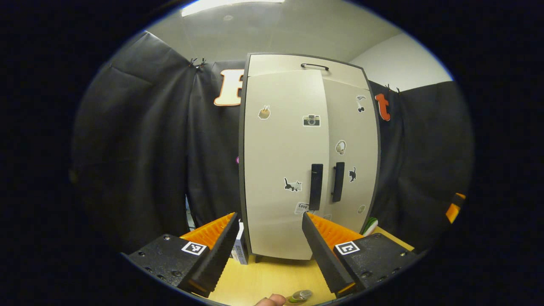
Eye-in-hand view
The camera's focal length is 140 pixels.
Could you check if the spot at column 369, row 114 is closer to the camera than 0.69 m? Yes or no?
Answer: yes
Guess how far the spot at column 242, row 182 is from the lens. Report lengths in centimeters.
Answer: about 40.8 cm
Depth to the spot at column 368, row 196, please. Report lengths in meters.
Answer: about 0.398 m
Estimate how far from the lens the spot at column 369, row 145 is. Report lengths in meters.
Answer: about 0.388 m
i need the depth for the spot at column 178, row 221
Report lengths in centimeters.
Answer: about 52.4 cm
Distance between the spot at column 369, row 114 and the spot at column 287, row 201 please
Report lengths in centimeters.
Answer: about 44.5 cm
